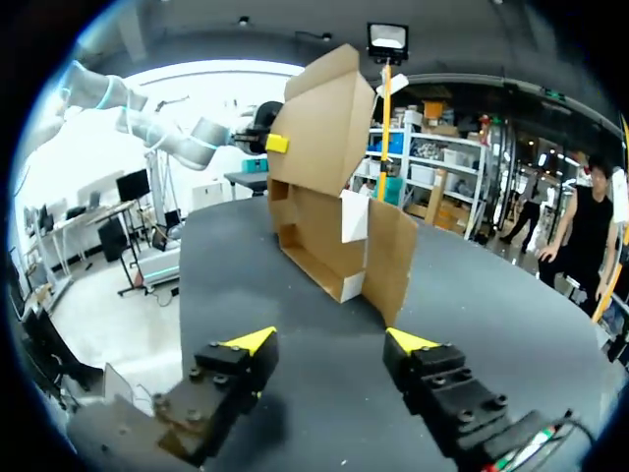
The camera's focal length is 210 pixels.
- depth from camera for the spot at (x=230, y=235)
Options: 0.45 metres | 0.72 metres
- 0.45 metres
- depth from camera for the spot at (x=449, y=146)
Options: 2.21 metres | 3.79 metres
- 2.21 metres
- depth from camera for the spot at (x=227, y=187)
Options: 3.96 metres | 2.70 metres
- 2.70 metres
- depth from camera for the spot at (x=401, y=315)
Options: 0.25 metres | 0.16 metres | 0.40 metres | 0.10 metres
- 0.25 metres
